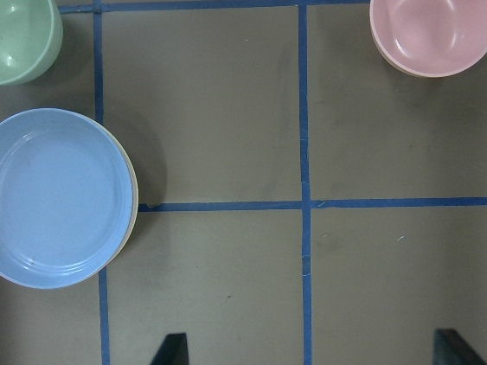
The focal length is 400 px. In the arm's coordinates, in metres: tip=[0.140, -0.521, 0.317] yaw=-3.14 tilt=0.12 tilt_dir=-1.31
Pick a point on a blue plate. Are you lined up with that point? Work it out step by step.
Blue plate: at (70, 195)
Spot straight below the gripper: (298, 250)
Offset right in the picture ≈ -0.270 m
Offset up in the picture ≈ 0.069 m
Picture right, in the arm's axes = (cos(yaw), sin(yaw)) = (cos(-3.14), sin(-3.14)) = (-1.000, -0.002)
Picture up, in the arm's axes = (-sin(yaw), cos(yaw)) = (0.002, -1.000)
Move = offset right * picture right + offset up * picture up = -0.270 * (-1.000, -0.002) + 0.069 * (0.002, -1.000) = (0.270, -0.068) m
Target = tip + move = (0.140, -0.521) + (0.270, -0.068) = (0.410, -0.589) m
Distance to move = sqrt(0.270^2 + (-0.068)^2) = 0.278 m
Lined up (within 0.02 m)? 0.278 >= 0.02, so no
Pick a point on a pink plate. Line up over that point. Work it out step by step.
Pink plate: at (431, 31)
Spot straight below the gripper: (298, 250)
Offset right in the picture ≈ 0.158 m
Offset up in the picture ≈ 0.255 m
Picture right, in the arm's axes = (cos(yaw), sin(yaw)) = (cos(-3.14), sin(-3.14)) = (-1.000, -0.002)
Picture up, in the arm's axes = (-sin(yaw), cos(yaw)) = (0.002, -1.000)
Move = offset right * picture right + offset up * picture up = 0.158 * (-1.000, -0.002) + 0.255 * (0.002, -1.000) = (-0.157, -0.255) m
Target = tip + move = (0.140, -0.521) + (-0.157, -0.255) = (-0.017, -0.776) m
Distance to move = sqrt((-0.157)^2 + (-0.255)^2) = 0.299 m
Lined up before the move (within 0.02 m)? 0.299 >= 0.02, so no
